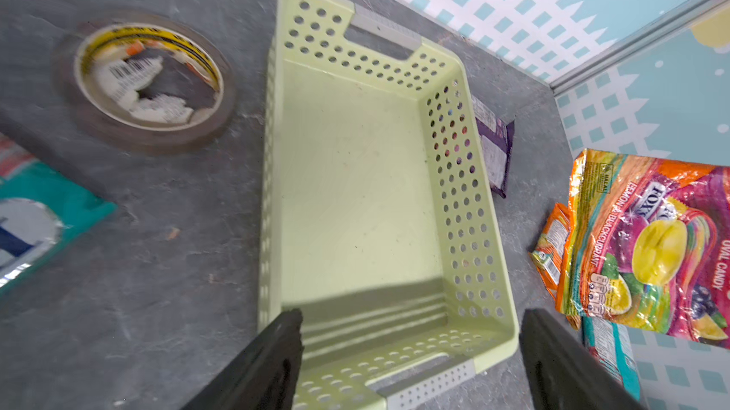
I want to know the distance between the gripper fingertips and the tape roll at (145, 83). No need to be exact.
Something like 24 cm.
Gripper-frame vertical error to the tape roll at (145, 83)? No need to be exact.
You'd move 5 cm up.
